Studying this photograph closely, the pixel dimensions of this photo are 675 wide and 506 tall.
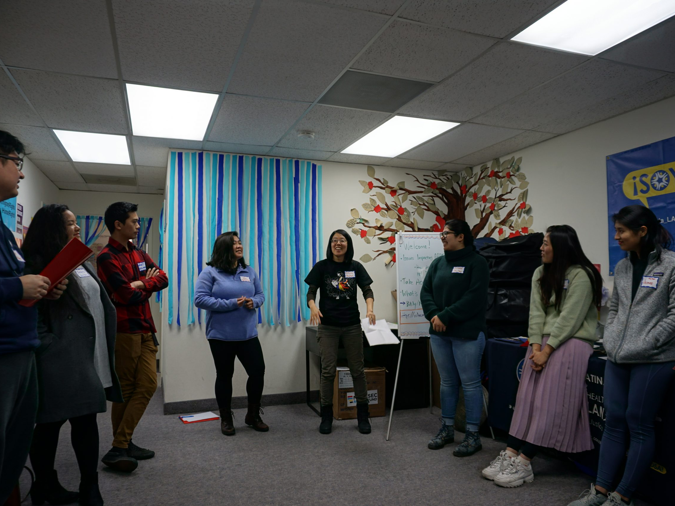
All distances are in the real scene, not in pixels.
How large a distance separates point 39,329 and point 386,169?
147 inches

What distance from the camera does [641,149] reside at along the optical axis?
3.22 m

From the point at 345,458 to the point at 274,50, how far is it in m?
2.48

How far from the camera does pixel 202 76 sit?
110 inches

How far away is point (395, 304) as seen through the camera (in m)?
4.96

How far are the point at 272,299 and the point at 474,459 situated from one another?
2373 millimetres

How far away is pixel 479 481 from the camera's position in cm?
260

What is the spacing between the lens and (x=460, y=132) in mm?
3856

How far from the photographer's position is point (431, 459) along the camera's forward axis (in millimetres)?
2936

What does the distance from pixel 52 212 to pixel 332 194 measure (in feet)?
9.92

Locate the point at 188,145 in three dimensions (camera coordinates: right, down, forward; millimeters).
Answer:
(-1352, -977, 4222)

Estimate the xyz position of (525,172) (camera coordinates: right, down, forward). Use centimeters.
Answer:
(174, -74, 427)

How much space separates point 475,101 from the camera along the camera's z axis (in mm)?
3202

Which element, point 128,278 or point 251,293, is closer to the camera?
point 128,278

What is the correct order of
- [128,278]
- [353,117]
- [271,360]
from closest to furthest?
[128,278]
[353,117]
[271,360]

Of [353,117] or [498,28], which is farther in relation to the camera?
[353,117]

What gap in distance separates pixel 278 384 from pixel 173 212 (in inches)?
75.3

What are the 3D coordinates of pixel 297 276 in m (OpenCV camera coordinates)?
(-0.40, 0.23, 4.64)

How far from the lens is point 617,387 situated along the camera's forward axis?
2232 millimetres

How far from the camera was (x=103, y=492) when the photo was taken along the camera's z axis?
249 cm

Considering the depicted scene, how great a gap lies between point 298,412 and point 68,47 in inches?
127

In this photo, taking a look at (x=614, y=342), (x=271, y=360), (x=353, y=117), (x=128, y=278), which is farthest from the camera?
(x=271, y=360)
